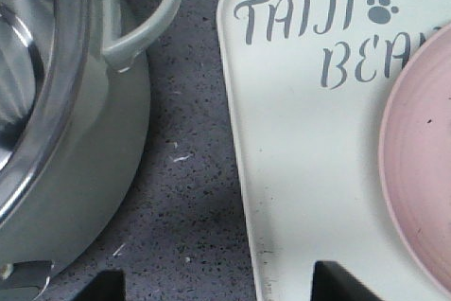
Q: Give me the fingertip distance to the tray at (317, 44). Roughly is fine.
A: Approximately 9 in
